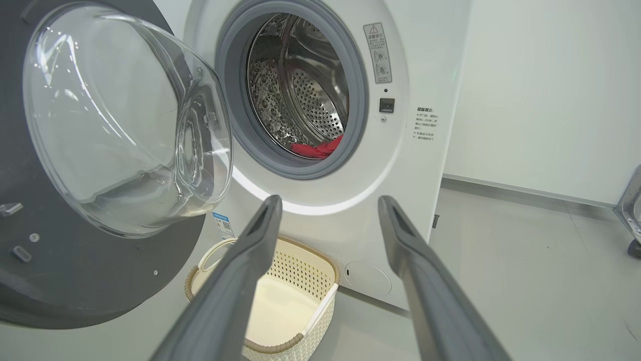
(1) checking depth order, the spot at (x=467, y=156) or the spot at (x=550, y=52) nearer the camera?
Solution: That's the spot at (x=550, y=52).
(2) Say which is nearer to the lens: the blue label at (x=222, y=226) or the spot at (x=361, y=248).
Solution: The spot at (x=361, y=248) is the nearer one.
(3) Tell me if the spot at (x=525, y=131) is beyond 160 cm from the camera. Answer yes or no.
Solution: no
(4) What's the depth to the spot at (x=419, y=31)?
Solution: About 29.1 cm from the camera.
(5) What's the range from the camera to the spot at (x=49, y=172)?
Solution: The spot at (x=49, y=172) sits about 21.0 cm away.
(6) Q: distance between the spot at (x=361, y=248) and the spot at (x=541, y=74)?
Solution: That's roughly 71.0 cm.
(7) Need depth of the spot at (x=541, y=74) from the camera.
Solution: Its depth is about 64.7 cm.
